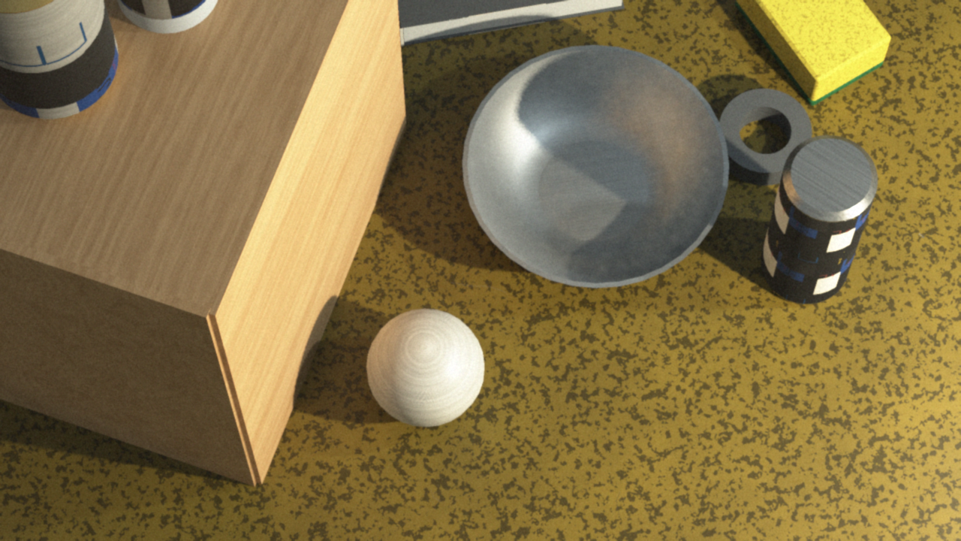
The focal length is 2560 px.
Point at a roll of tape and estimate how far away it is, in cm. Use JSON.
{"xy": [767, 110], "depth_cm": 157.4}
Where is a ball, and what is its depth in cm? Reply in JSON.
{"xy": [425, 367], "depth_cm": 145.5}
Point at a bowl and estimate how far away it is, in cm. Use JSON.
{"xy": [595, 166], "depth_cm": 157.1}
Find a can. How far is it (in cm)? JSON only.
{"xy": [817, 219], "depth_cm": 141.9}
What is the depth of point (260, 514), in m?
1.49
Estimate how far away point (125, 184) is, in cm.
127.2
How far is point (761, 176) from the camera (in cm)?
155.8
